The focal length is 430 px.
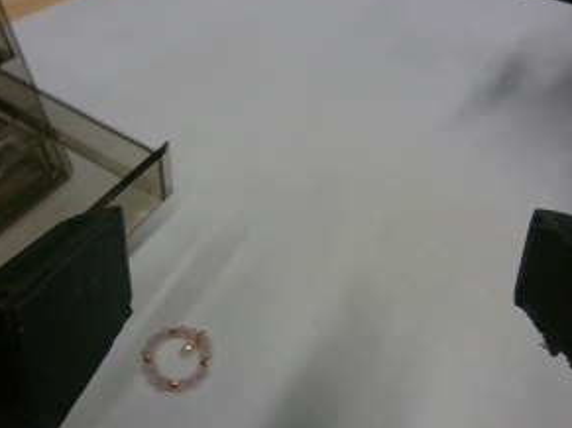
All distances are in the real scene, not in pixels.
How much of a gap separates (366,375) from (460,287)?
0.067m

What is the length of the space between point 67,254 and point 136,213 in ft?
0.326

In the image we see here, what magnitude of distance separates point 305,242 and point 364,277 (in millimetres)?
33

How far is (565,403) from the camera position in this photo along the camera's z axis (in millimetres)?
174

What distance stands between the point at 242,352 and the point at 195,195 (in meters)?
0.089

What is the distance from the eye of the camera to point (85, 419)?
0.155 metres

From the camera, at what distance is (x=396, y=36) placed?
34.9 centimetres

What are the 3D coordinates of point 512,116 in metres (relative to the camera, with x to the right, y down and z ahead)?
(0.156, -0.067, 0.294)

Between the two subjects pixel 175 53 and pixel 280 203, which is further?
pixel 175 53

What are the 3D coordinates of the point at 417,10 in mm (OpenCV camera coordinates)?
(118, -182, 380)

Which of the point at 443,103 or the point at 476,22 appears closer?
the point at 443,103

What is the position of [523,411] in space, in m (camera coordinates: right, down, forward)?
(0.095, 0.079, 0.170)

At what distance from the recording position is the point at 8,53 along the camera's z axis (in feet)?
0.551

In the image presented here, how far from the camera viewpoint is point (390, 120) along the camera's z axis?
11.02 inches

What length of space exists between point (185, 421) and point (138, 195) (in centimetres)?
8.6

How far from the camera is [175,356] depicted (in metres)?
0.172

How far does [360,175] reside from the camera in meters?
0.246

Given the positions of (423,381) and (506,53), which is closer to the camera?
(423,381)

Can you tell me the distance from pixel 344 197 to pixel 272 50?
5.94 inches

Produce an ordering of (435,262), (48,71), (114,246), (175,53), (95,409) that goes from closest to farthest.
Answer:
(114,246), (95,409), (435,262), (48,71), (175,53)

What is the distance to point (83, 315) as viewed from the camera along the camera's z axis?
7.2cm

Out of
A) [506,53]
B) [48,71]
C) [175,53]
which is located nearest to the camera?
[48,71]

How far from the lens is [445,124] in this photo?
282mm
